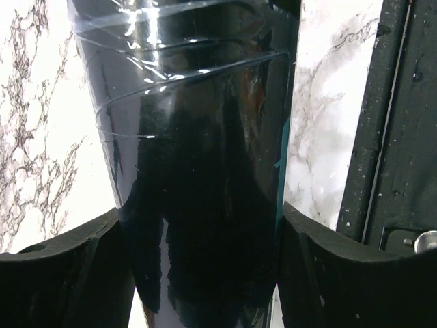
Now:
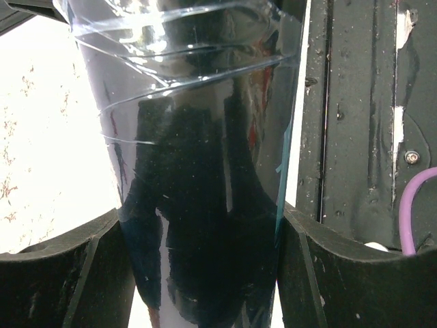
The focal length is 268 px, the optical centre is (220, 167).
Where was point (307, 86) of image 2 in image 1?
[377, 36]
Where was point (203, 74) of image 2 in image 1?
moved
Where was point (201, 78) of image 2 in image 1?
moved
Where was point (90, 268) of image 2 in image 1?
on the gripper
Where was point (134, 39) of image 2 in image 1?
moved
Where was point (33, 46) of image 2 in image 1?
out of view
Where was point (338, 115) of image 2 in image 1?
[414, 75]
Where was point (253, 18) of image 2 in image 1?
moved
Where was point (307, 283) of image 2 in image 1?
on the gripper
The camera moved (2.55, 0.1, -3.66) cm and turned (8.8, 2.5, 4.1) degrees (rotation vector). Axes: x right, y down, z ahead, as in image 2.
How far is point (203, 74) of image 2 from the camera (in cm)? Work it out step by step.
Same point in image 1: it moved, so can't triangulate
Estimated depth ≈ 6.6 cm
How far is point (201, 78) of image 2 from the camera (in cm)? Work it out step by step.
Same point in image 1: it moved, so can't triangulate
Estimated depth ≈ 6.7 cm
